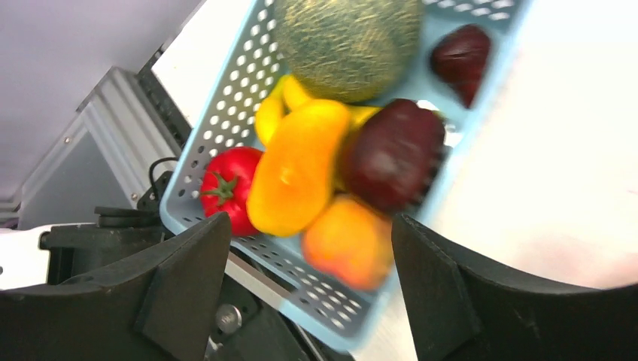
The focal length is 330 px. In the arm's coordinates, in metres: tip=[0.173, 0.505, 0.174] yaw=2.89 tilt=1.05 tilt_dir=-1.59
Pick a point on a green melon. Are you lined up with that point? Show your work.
Green melon: at (346, 39)
Where the gripper would land if it went straight down: (363, 221)
Error right in the picture ~ 0.002 m
Error up in the picture ~ 0.120 m
Picture right, in the arm's axes = (cos(yaw), sin(yaw)) = (cos(2.89), sin(2.89)) = (-0.969, 0.249)
Picture up, in the arm's axes = (-sin(yaw), cos(yaw)) = (-0.249, -0.969)
Move = error right * picture right + error up * picture up = 0.002 * (-0.969, 0.249) + 0.120 * (-0.249, -0.969) = (-0.032, -0.116) m
Goal = tip + move = (0.173, 0.505) + (-0.032, -0.116) = (0.141, 0.389) m
Length of the move = sqrt((-0.032)**2 + (-0.116)**2) = 0.120 m
Lined up (within 0.02 m)? 0.120 >= 0.02, so no
